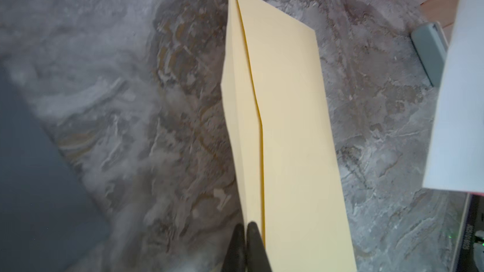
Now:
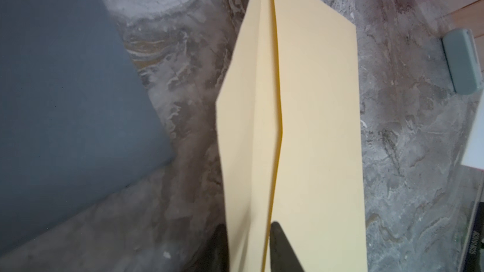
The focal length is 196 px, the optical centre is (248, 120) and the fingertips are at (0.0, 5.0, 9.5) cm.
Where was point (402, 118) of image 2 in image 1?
[365, 130]
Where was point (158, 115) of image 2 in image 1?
[93, 196]
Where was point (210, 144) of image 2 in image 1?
[147, 210]
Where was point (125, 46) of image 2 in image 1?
[56, 144]
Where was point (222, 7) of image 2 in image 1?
[151, 80]
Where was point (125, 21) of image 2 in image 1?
[55, 122]
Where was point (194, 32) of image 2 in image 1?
[124, 112]
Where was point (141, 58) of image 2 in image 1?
[73, 150]
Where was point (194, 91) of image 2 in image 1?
[128, 165]
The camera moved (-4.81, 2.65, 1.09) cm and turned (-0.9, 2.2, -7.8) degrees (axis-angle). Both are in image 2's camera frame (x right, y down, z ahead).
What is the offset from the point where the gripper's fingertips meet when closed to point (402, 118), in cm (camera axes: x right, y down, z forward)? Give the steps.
Match in image 1: (365, 130)
Lens distortion: small
With the camera's turn undone = (365, 130) rotated by (0.9, -2.2, 7.8) degrees = (353, 142)
Parallax in x = 353 − 402 = -49 px
Pixels from centre = 353 − 248 = 105 px
Depth = (focal length × move right − pixels from centre × move ahead) / parallax = (196 × (-4.81) − 105 × 1.09) / (-49) = (-942.76 − 114.45) / (-49) = -1057.21 / (-49) = 21.6 cm
Right of the camera = (x − centre x) × depth / focal length = (402 − 248) × 21.6 / 196 = 17.0 cm
Down from the camera = (y − centre y) × depth / focal length = (118 − 120) × 21.6 / 196 = -0.2 cm
From the fingertips = (right, down, depth) − fingertips = (17.0, -0.2, 21.6) − (0.0, 5.0, 9.5) = (17.0, -5.2, 12.1) cm
Between the fingers? no
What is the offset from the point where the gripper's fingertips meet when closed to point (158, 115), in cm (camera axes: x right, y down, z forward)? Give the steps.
Match in image 1: (93, 196)
Lens distortion: small
With the camera's turn undone = (93, 196) rotated by (0.9, -2.2, 7.8) degrees = (72, 172)
Parallax in x = 72 − 158 = -86 px
Pixels from centre = 72 − 248 = -176 px
Depth = (focal length × move right − pixels from centre × move ahead) / parallax = (196 × (-4.81) − (-176) × 1.09) / (-86) = (-942.76 − (-191.84)) / (-86) = -750.92 / (-86) = 8.7 cm
Right of the camera = (x − centre x) × depth / focal length = (158 − 248) × 8.7 / 196 = -4.0 cm
Down from the camera = (y − centre y) × depth / focal length = (115 − 120) × 8.7 / 196 = -0.2 cm
From the fingertips = (right, down, depth) − fingertips = (-4.0, -0.2, 8.7) − (0.0, 5.0, 9.5) = (-4.0, -5.2, -0.8) cm
Between the fingers? no
